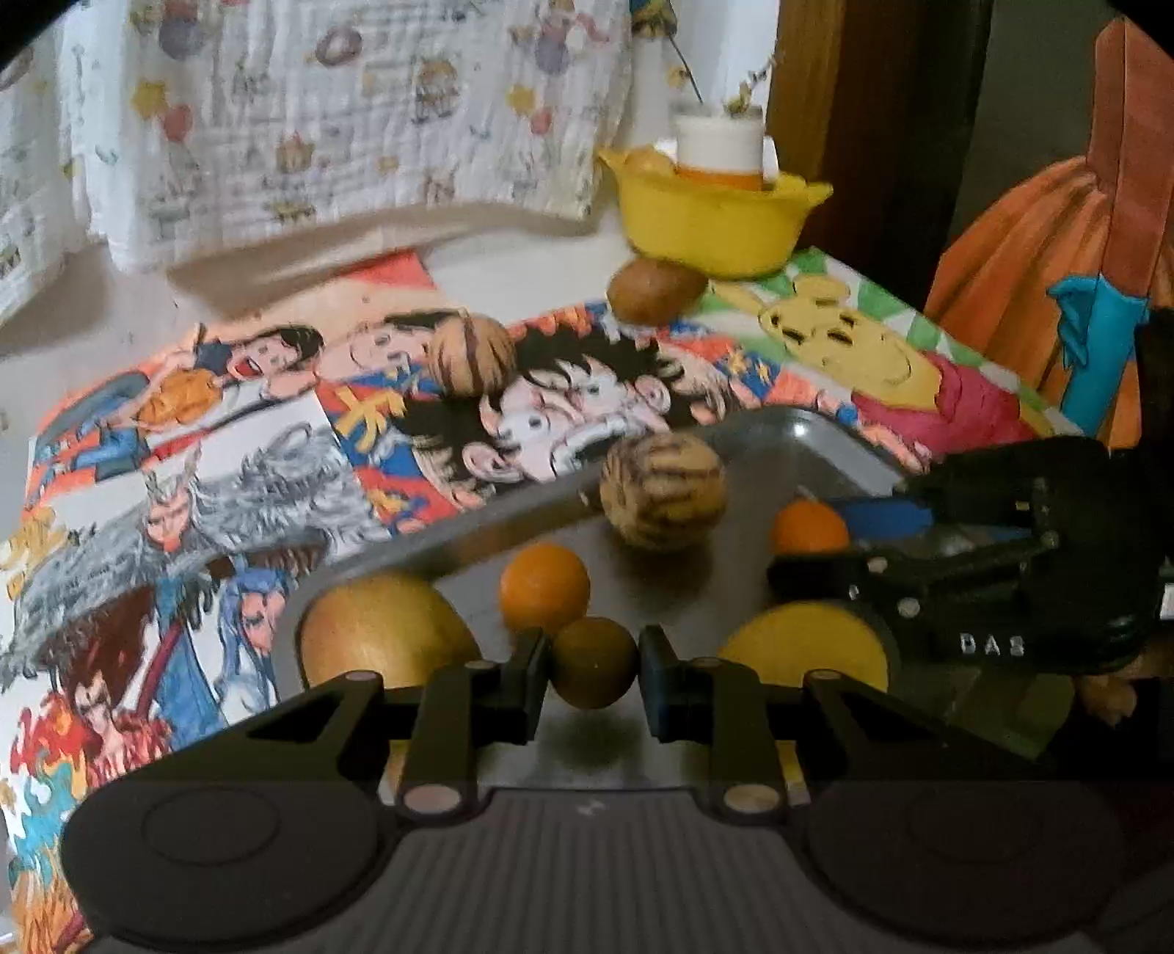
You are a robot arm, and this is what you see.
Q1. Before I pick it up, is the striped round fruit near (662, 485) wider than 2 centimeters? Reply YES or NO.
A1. YES.

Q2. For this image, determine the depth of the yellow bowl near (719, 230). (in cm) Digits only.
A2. 40.7

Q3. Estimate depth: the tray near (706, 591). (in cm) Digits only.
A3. 22.2

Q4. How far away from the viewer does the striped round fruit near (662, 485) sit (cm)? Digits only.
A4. 20.0

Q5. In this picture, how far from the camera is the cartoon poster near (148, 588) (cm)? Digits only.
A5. 19.0

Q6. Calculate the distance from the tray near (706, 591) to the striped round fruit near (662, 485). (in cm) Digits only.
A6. 5.3

